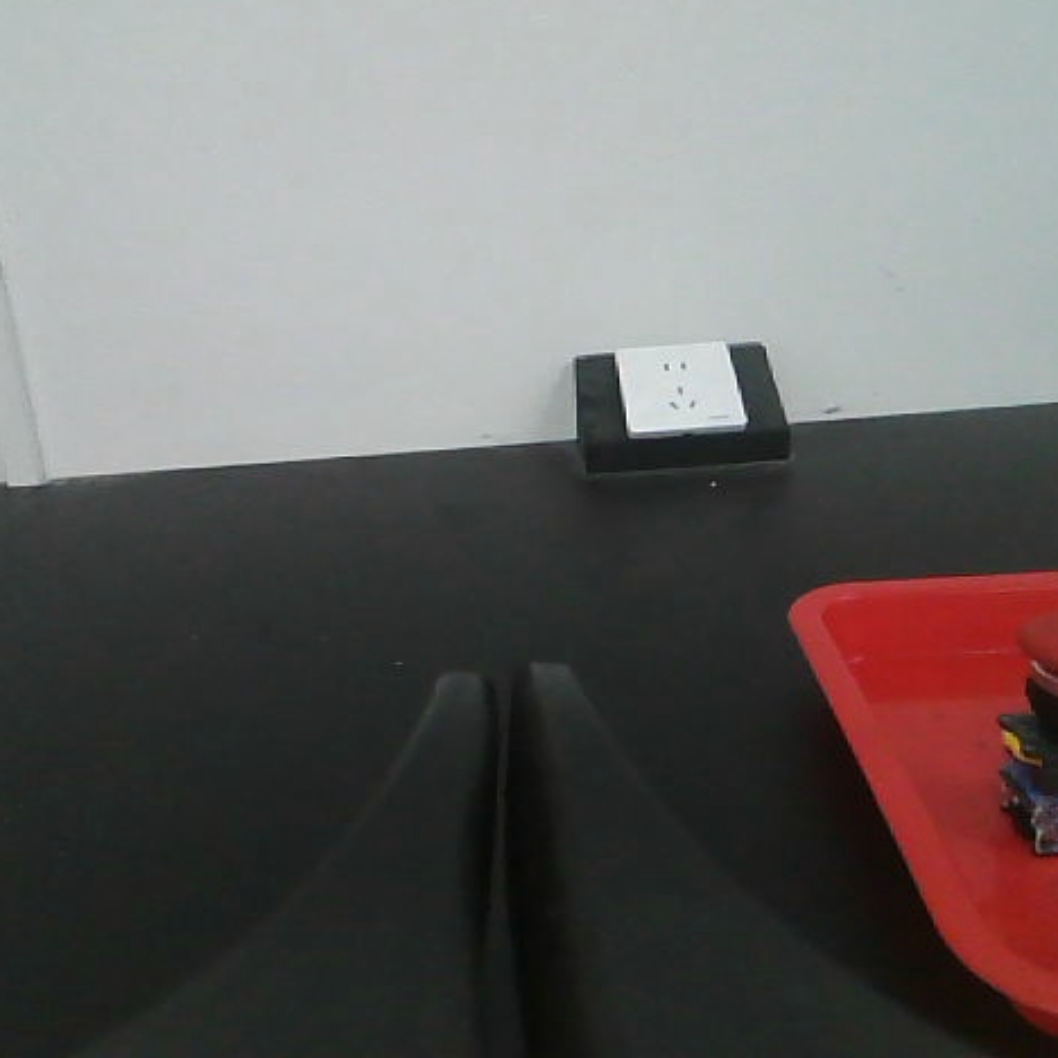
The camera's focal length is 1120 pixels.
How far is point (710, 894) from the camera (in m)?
0.077
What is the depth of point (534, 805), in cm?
9.6
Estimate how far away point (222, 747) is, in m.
0.504
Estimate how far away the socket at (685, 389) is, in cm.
84.5
